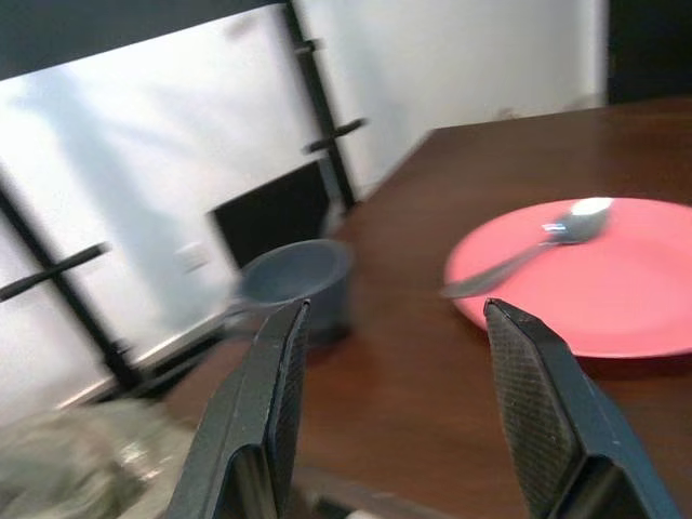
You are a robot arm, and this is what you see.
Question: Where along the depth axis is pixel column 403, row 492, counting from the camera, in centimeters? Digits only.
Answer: 25.4

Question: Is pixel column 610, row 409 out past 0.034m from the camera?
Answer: Yep

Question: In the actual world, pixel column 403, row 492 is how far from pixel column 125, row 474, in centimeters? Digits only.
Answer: 60.5

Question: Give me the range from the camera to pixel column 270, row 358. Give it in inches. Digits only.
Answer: 3.2

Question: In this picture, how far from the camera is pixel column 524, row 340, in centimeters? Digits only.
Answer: 8.6

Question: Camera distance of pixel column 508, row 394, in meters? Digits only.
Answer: 0.092

